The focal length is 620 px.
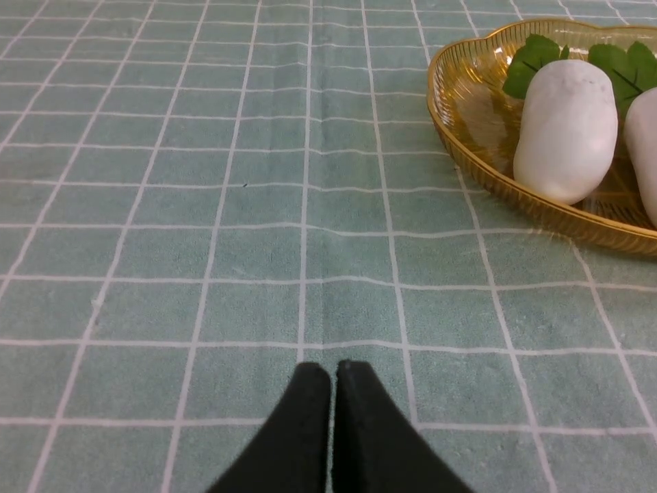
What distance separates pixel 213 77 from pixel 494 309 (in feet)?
0.914

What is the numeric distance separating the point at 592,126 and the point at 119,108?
0.295 m

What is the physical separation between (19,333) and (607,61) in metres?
0.397

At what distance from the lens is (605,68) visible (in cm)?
42.9

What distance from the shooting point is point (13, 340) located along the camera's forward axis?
0.269 m

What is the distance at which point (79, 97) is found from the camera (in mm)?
426

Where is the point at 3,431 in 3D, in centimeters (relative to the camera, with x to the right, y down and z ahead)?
(-12.5, 7.1, 23.6)

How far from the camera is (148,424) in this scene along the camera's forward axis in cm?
24.1

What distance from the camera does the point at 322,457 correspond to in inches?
3.41

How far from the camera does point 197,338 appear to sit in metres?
0.274

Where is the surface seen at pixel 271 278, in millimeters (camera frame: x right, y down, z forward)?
(-28, 16, 304)

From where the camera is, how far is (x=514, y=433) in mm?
245

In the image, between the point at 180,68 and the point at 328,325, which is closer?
the point at 328,325

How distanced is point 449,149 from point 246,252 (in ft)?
0.424

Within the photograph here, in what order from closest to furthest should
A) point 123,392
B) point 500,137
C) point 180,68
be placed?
point 123,392 → point 500,137 → point 180,68

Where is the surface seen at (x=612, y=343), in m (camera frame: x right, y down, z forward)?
(0.128, 0.044, 0.281)

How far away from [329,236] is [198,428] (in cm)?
12.7

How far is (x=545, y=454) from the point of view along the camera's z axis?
0.784 feet

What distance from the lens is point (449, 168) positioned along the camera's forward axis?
38.1 cm

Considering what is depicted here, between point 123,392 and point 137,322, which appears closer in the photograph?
point 123,392

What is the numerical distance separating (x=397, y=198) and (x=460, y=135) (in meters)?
0.070

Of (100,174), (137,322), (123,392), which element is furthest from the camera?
(100,174)

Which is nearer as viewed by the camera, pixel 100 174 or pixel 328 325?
pixel 328 325
